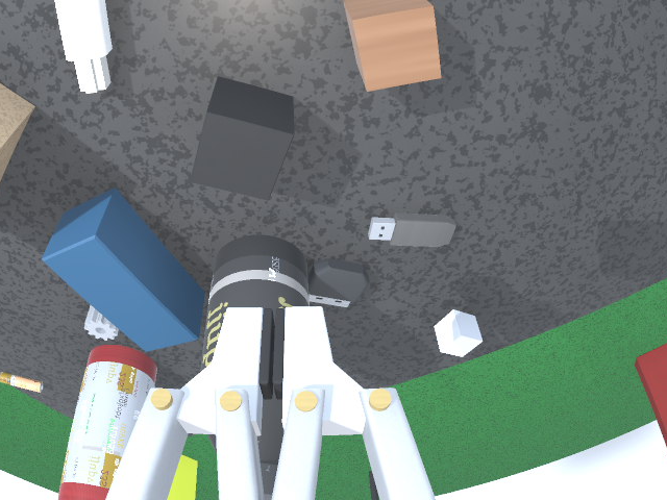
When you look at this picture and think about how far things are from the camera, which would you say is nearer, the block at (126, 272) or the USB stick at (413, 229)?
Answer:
block
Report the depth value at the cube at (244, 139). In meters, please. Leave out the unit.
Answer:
0.156
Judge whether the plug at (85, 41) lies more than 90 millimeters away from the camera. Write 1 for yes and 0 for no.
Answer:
1
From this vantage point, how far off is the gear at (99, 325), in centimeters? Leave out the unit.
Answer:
24.8
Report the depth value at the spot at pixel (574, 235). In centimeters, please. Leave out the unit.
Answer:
25.6
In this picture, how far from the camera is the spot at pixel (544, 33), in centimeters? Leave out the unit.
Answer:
16.3
